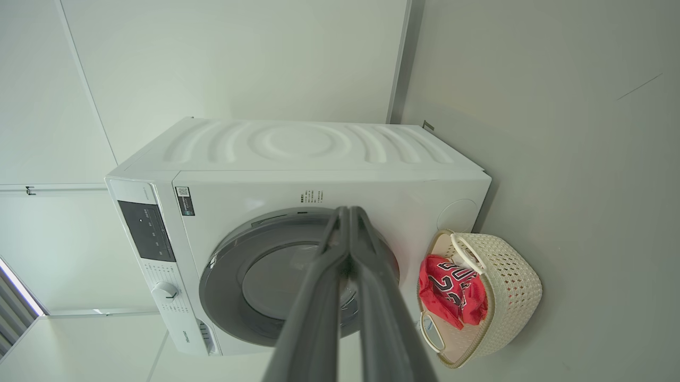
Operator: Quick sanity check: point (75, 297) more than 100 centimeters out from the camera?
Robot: yes
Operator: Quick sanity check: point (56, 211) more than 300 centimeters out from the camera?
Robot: no
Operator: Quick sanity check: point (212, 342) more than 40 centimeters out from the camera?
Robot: yes
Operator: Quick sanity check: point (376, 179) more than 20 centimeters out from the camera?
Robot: yes
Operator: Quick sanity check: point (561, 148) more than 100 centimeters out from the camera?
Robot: no
